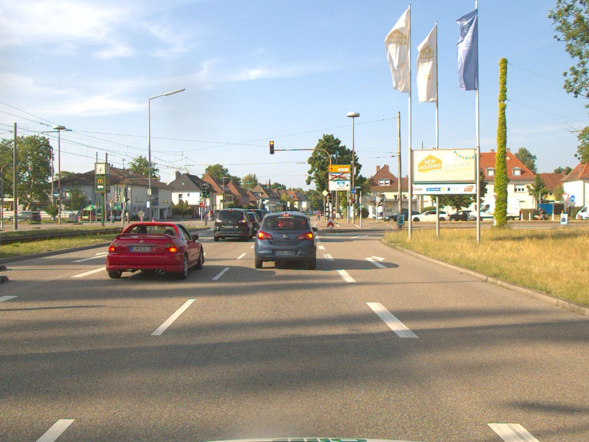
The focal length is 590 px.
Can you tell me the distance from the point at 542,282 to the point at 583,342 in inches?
215

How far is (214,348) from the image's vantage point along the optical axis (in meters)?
6.76

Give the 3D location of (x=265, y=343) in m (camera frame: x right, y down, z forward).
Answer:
(-0.33, 1.37, 6.96)

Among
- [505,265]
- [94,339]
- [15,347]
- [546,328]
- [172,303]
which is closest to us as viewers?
[15,347]

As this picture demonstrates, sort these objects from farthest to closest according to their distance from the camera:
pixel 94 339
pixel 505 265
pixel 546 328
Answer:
pixel 505 265, pixel 546 328, pixel 94 339

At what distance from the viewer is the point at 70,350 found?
6.53 meters

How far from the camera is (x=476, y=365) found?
607 cm

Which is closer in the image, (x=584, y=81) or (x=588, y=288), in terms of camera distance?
(x=588, y=288)

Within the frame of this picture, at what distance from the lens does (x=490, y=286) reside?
1308cm

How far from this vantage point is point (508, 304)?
10.3m

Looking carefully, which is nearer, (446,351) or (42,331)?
(446,351)

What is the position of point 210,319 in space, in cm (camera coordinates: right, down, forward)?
(-121, 136, 855)

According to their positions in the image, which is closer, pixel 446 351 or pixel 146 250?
pixel 446 351

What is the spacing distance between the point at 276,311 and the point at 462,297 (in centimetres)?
393

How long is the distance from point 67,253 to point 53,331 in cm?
1412

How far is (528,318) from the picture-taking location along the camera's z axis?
9.06 m

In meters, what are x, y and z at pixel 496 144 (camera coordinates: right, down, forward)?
(14.76, -5.33, 43.50)

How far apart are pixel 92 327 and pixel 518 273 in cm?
1030

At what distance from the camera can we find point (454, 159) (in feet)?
95.3

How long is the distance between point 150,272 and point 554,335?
827 cm

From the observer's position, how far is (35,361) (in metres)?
6.03

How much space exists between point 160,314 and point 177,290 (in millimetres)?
2618

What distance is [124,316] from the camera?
8.64 metres
